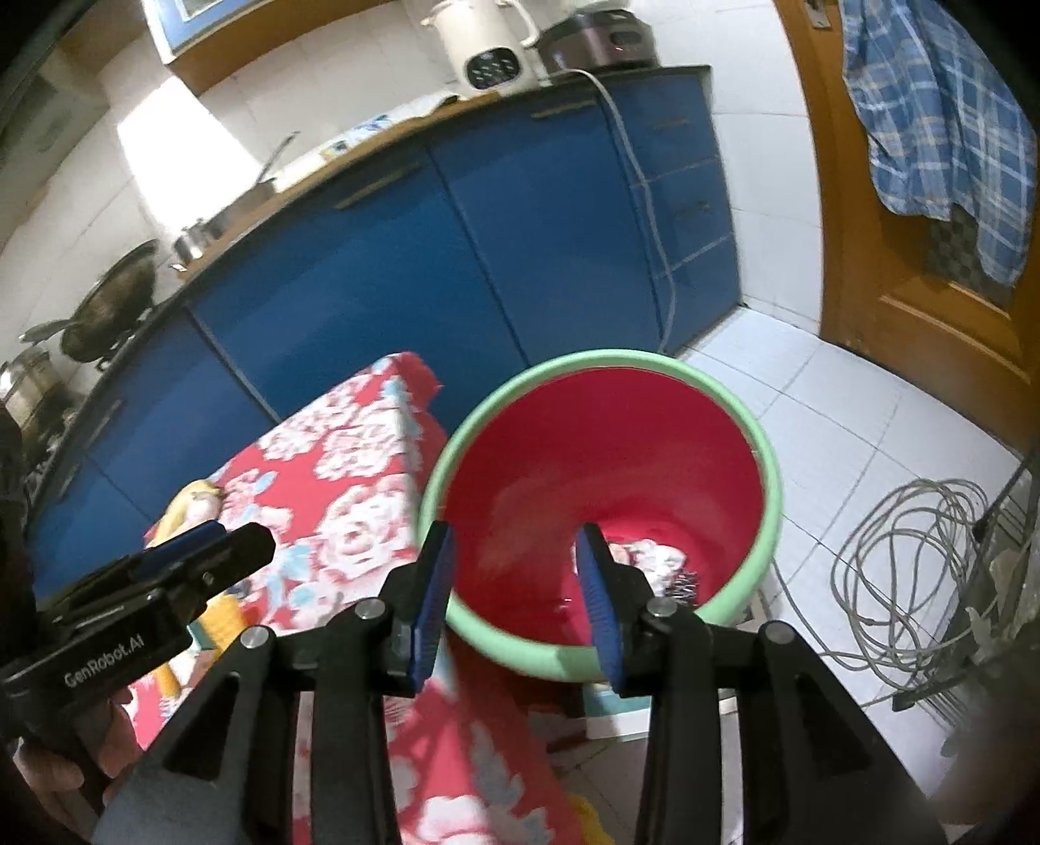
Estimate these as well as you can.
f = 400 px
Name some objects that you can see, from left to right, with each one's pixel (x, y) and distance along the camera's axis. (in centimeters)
1. metal saucepan: [262, 190], 60.1 cm
2. red floral tablecloth: [338, 484], 32.2 cm
3. red green plastic basin: [636, 445], 36.0 cm

